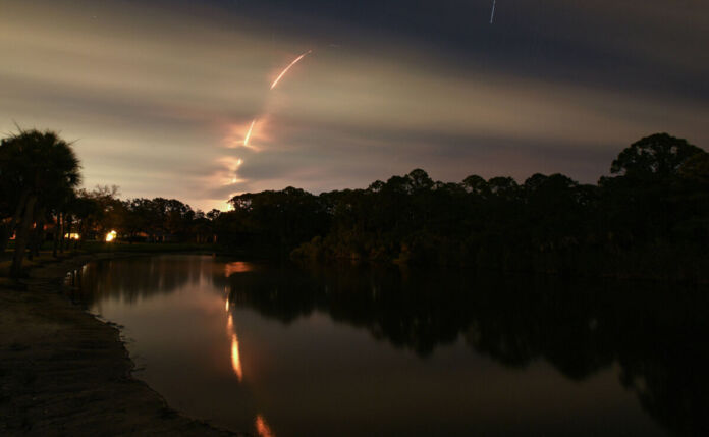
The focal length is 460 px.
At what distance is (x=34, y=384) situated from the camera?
871 cm

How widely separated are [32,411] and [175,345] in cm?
726

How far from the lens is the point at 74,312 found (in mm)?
17547

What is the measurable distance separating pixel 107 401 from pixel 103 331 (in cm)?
725

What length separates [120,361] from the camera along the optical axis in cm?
1157

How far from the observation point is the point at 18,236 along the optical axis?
85.0 feet

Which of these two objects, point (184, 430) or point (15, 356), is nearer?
point (184, 430)

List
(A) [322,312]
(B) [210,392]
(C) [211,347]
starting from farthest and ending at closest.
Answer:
1. (A) [322,312]
2. (C) [211,347]
3. (B) [210,392]

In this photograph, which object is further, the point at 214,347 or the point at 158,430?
the point at 214,347

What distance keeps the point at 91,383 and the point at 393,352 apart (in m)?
8.77

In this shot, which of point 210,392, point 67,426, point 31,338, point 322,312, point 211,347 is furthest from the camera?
point 322,312

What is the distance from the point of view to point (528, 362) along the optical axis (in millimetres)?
14148

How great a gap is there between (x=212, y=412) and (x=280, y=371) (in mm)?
3446

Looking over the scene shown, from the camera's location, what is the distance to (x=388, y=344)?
1598 centimetres

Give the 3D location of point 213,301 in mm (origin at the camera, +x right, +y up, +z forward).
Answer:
(-7802, -4563, 25188)

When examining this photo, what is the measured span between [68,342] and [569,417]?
1261 cm

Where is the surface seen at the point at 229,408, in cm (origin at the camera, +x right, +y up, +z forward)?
(-253, -387, 924)

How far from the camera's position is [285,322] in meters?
19.7

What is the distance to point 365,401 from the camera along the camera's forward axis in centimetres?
1020

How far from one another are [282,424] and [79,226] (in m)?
71.2

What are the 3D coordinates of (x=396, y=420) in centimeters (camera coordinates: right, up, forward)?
(85, -406, 916)

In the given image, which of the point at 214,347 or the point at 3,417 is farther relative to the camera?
the point at 214,347

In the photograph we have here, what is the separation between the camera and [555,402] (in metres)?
10.6
